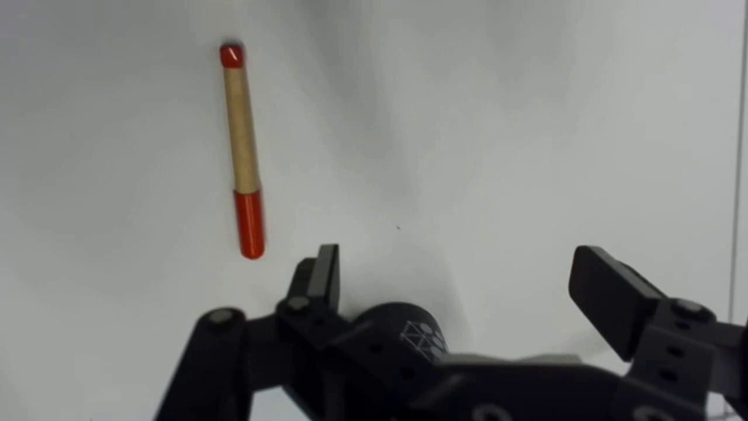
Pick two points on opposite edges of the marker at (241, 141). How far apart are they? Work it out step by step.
Actual size ≈ 13.2 cm
Endpoints: (232, 44), (253, 259)
Apparent size = sqrt((253 - 232)^2 + (259 - 44)^2) = 216 px
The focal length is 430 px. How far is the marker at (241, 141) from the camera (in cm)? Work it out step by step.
Distance from the camera = focal length * actual size / apparent size = 430 * 13.2 / 216 = 26.3 cm
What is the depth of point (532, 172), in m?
0.301
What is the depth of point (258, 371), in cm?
11.0
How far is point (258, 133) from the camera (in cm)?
26.2
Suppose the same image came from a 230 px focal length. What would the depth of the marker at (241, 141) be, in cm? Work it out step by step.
Distance from the camera = focal length * actual size / apparent size = 230 * 13.2 / 216 = 14.1 cm
